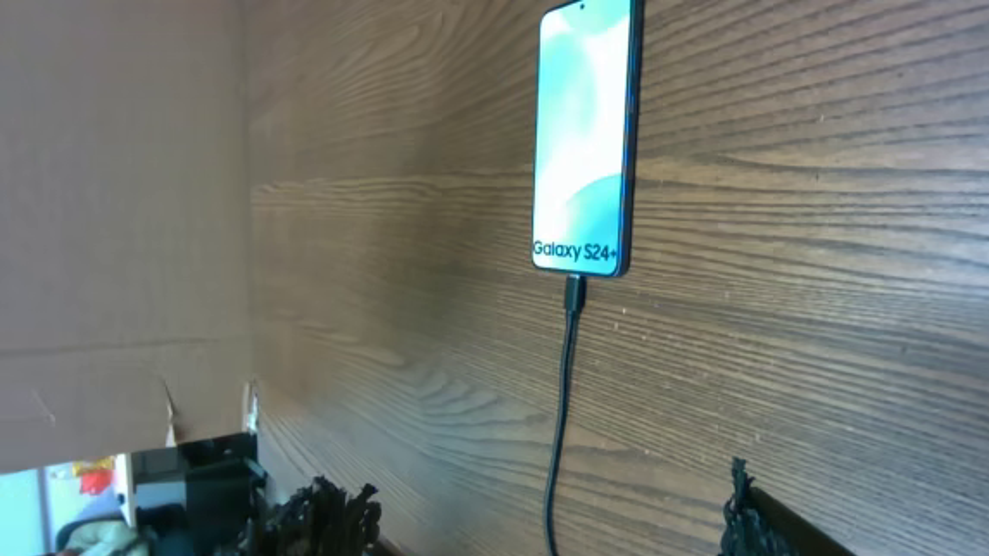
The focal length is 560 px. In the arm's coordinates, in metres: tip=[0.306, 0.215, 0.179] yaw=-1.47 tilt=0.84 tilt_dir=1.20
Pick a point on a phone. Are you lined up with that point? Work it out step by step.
Phone: at (592, 28)
Going straight down, the gripper lands at: (878, 368)
Offset right in the picture ≈ -0.150 m
Offset up in the picture ≈ 0.173 m
Picture right, in the arm's axes = (cos(yaw), sin(yaw)) = (cos(-1.47), sin(-1.47)) = (0.101, -0.995)
Picture up, in the arm's axes = (-sin(yaw), cos(yaw)) = (0.995, 0.101)
Move = offset right × picture right + offset up × picture up = -0.150 × (0.101, -0.995) + 0.173 × (0.995, 0.101) = (0.157, 0.167) m
New position = tip + move = (0.306, 0.215) + (0.157, 0.167) = (0.463, 0.382) m
Length of the move = √(0.157² + 0.167²) = 0.229 m
Lined up (within 0.02 m)? 0.229 ≥ 0.02, so no
